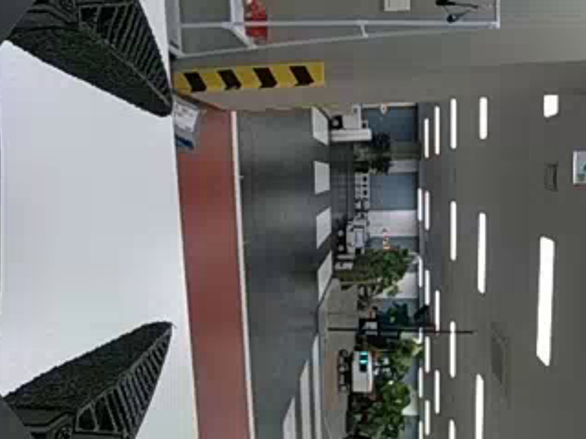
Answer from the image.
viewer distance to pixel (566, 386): 324.7 centimetres.
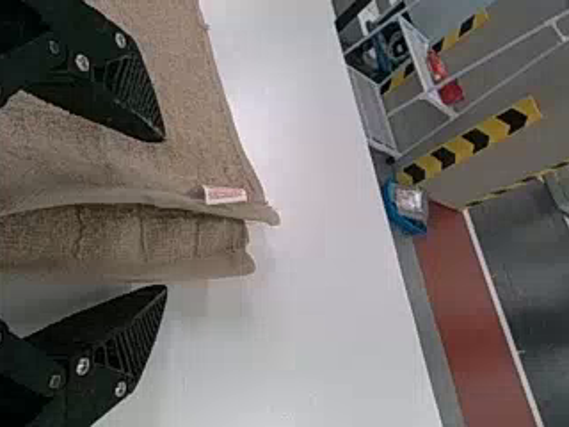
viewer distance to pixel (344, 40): 246.7 centimetres.
